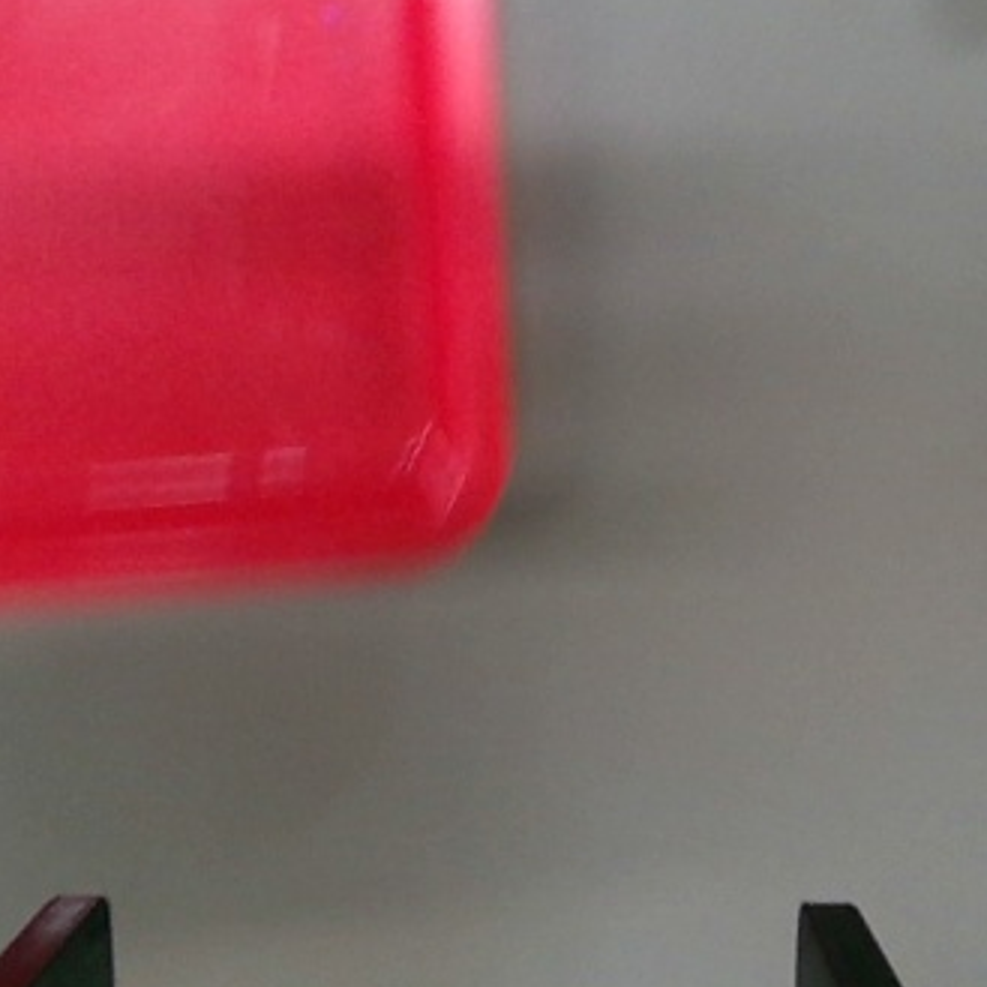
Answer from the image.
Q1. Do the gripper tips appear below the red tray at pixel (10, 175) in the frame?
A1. yes

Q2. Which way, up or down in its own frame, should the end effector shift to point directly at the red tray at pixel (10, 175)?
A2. up

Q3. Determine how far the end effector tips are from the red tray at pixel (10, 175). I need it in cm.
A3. 26.1

